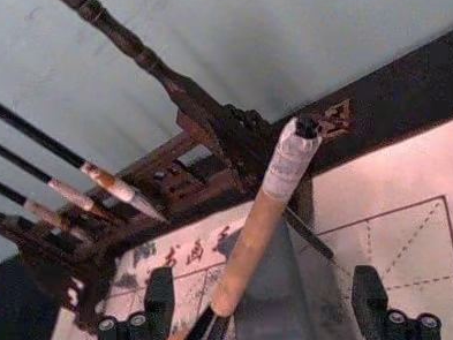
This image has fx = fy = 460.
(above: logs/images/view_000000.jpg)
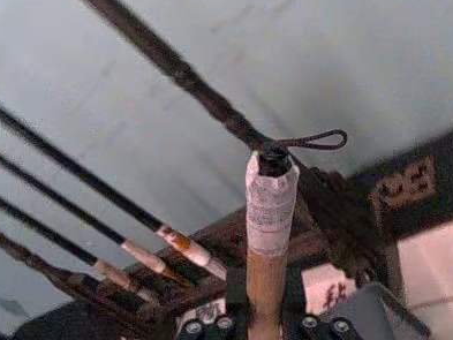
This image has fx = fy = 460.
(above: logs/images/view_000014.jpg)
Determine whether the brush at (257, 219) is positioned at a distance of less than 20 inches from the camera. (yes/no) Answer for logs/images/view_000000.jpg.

yes

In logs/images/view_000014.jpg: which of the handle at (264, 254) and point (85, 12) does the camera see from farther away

point (85, 12)

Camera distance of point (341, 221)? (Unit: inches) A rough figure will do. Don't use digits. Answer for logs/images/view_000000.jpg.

twelve inches

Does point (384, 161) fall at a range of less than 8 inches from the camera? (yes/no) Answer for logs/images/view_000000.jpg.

no

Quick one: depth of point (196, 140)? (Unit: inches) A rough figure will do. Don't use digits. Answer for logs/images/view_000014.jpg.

seventeen inches

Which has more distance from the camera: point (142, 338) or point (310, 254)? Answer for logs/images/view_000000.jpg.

point (310, 254)

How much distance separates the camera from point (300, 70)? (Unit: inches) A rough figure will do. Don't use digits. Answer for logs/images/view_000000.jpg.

sixteen inches

